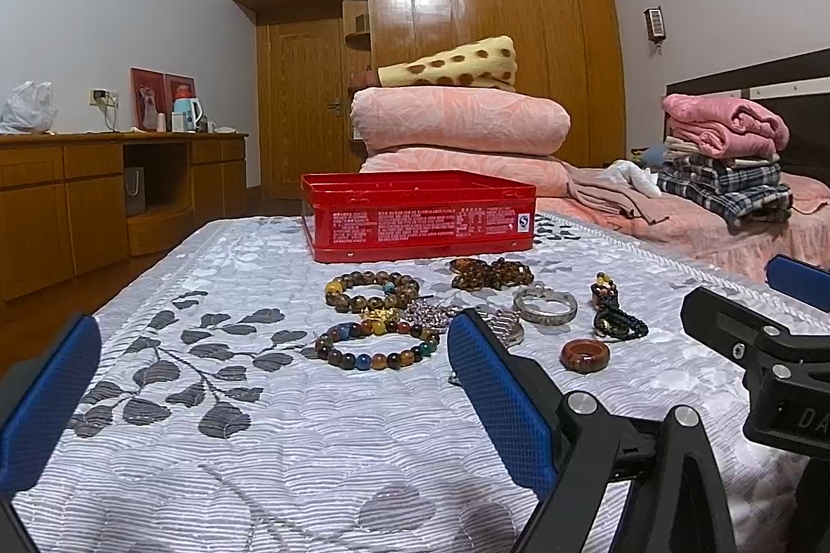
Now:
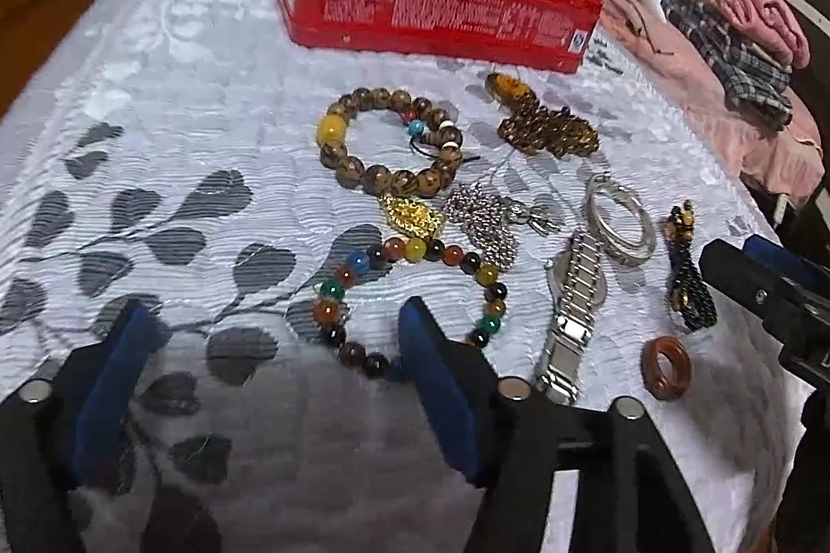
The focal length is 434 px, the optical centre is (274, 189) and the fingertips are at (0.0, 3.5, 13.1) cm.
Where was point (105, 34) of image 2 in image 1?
[190, 257]
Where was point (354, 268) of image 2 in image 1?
[339, 334]
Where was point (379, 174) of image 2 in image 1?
[358, 300]
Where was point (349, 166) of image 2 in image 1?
[340, 298]
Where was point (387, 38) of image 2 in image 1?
[378, 251]
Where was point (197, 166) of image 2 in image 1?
[252, 307]
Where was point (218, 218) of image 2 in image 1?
[264, 323]
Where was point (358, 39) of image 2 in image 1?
[358, 254]
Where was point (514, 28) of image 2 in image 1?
[467, 226]
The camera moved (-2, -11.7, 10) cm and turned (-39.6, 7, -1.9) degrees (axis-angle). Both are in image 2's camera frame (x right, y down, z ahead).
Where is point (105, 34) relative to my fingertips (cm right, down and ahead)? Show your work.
Match in image 1: (190, 257)
Lens distortion: too large to triangulate
Depth ≈ 26.3 cm
Right of the camera ≈ -11.4 cm
Down from the camera ≈ -10.5 cm
From the fingertips = (right, down, depth) − fingertips = (-11.4, -10.5, 26.3) − (0.0, 3.5, 13.1) = (-11.4, -14.0, 13.2) cm
Would closing now pinch that exact spot? no
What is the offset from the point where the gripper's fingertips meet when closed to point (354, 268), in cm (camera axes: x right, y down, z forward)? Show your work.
Match in image 1: (339, 334)
Lens distortion: small
With the camera's turn undone = (339, 334) rotated by (39.6, -7, 1.9) degrees = (284, 22)
Disparity in y = 22 − 268 = -246 px
Pixels from centre = 22 − 189 = -167 px
Depth = (focal length × move down − pixels from centre × move ahead) ÷ disparity = (434 × (-11.7) − (-167) × 10) ÷ (-246) = (-5077.8 − (-1670)) ÷ (-246) = -3407.8 ÷ (-246) = 13.9 cm
Right of the camera = (x − centre x) × depth ÷ focal length = (354 − 274) × 13.9 ÷ 434 = 2.6 cm
Down from the camera = (y − centre y) × depth ÷ focal length = (268 − 189) × 13.9 ÷ 434 = 2.5 cm
From the fingertips = (right, down, depth) − fingertips = (2.6, 2.5, 13.9) − (0.0, 3.5, 13.1) = (2.6, -1.0, 0.8) cm
Would closing now pinch that exact spot? maybe
